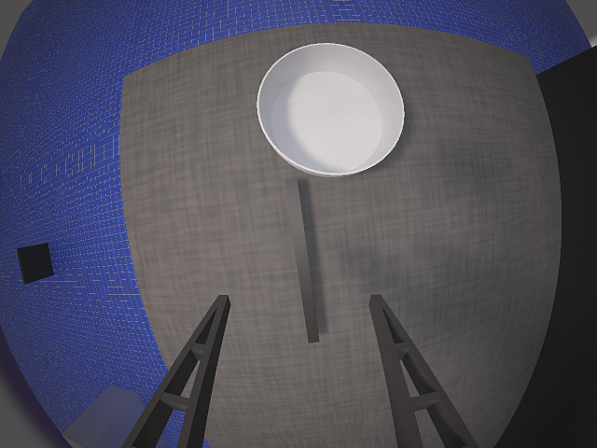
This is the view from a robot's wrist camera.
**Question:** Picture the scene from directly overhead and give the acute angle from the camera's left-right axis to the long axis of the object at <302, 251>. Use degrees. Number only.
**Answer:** 82

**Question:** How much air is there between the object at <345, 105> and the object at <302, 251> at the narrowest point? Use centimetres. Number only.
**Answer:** 0.8

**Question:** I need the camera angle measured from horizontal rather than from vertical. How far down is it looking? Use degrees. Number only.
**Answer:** 85

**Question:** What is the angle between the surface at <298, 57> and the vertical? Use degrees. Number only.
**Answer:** 2

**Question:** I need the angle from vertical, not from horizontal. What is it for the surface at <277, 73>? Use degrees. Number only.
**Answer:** 3

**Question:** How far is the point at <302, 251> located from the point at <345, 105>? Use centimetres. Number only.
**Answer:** 13.9

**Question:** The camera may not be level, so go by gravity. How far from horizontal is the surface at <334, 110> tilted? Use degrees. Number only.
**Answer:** 0

